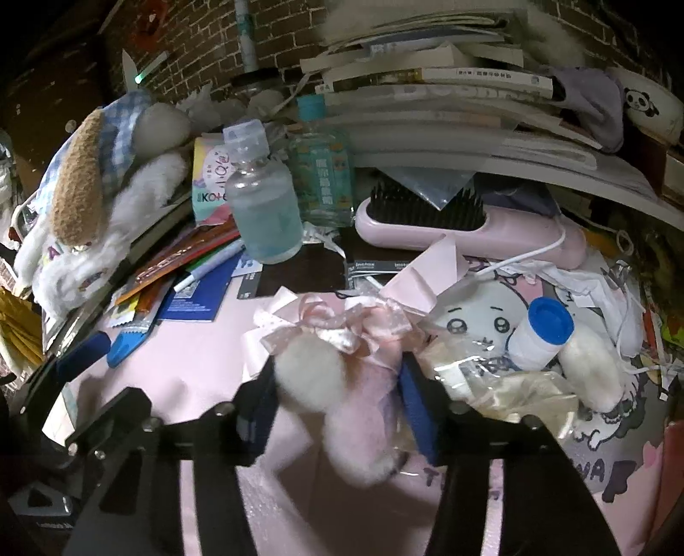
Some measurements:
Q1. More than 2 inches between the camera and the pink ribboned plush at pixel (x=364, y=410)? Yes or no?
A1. yes

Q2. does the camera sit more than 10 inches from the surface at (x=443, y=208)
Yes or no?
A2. no

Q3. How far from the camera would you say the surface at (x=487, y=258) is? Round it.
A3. 7 inches

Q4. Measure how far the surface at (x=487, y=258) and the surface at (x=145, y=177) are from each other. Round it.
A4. 12 inches

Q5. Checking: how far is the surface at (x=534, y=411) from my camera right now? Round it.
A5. 3 inches

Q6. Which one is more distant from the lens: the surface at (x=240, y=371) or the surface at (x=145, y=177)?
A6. the surface at (x=145, y=177)

